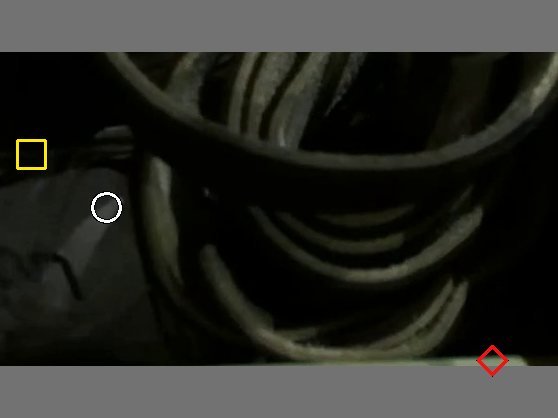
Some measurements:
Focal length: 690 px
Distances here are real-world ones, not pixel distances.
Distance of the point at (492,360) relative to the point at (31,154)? about 13.0 cm
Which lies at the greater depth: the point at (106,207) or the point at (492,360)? the point at (106,207)
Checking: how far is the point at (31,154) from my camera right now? about 19.1 cm
